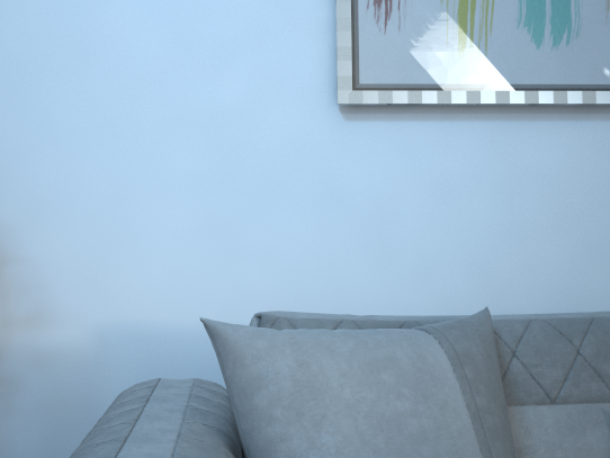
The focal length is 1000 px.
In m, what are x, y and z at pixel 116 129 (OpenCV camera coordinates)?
(-0.45, -0.24, 2.38)

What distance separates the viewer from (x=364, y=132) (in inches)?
95.6

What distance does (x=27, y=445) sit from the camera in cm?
235

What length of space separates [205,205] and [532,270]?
814 millimetres

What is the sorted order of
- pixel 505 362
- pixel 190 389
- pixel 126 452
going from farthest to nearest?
pixel 190 389
pixel 505 362
pixel 126 452

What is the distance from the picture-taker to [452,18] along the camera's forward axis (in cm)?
242

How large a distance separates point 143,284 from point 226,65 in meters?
0.56

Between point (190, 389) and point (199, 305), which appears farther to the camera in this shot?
point (199, 305)

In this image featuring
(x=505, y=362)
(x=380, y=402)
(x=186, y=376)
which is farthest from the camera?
(x=186, y=376)

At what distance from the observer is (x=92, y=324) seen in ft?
7.77

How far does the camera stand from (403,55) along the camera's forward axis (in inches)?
94.7

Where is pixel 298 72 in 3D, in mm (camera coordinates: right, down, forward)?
(-15, -382, 2421)

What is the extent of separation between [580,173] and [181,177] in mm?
980

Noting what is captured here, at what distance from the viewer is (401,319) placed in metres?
1.85

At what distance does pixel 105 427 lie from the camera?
5.24ft

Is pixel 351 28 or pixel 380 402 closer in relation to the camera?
pixel 380 402

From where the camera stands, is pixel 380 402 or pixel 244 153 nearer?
pixel 380 402

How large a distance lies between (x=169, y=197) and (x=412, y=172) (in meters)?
0.59

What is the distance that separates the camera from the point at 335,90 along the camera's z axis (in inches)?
95.5

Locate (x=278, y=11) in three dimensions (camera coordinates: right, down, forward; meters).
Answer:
(-0.06, -0.53, 2.42)

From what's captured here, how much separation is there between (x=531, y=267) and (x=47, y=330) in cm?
117

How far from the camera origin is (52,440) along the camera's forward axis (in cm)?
236

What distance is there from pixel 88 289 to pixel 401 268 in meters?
0.75
